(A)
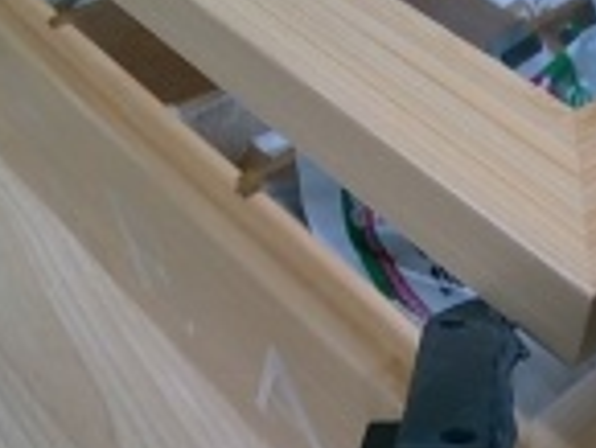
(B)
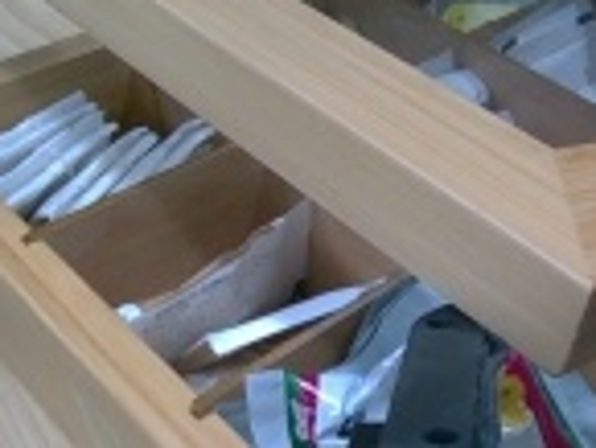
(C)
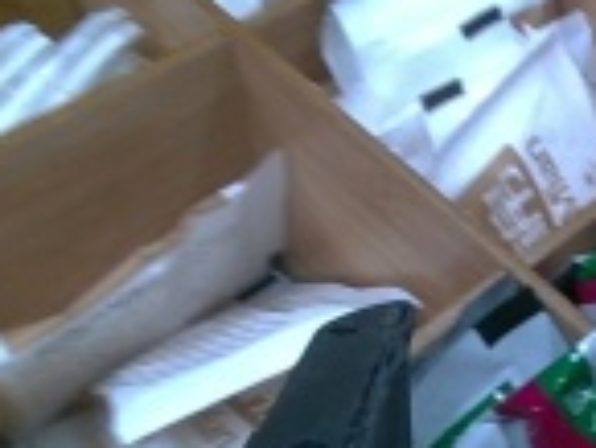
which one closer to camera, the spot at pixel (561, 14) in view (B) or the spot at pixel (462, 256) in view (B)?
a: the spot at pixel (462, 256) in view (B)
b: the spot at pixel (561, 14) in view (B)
a

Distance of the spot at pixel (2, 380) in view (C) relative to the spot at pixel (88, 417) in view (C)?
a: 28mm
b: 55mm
a

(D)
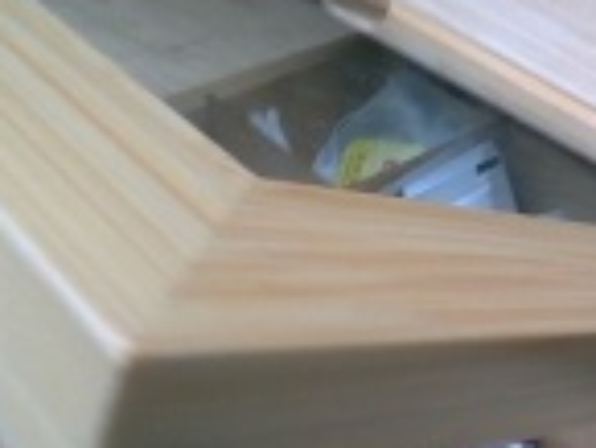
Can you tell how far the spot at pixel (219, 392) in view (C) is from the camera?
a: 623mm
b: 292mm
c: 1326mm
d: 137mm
d

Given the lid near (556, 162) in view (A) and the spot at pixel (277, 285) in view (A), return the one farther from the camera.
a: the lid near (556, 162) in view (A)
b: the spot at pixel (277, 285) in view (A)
b

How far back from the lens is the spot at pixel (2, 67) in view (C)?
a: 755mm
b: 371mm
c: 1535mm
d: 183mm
d

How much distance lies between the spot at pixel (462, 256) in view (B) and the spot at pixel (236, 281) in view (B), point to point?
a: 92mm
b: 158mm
b

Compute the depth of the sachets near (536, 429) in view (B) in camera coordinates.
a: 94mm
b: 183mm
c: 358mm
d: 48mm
b

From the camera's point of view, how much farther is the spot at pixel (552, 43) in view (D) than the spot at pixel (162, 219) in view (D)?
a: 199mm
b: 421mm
b

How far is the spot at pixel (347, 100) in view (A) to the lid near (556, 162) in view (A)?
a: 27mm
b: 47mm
a

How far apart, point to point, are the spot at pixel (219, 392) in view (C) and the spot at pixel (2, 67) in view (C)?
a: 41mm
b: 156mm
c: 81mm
c

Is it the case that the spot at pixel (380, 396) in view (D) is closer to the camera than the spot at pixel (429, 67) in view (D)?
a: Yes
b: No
a

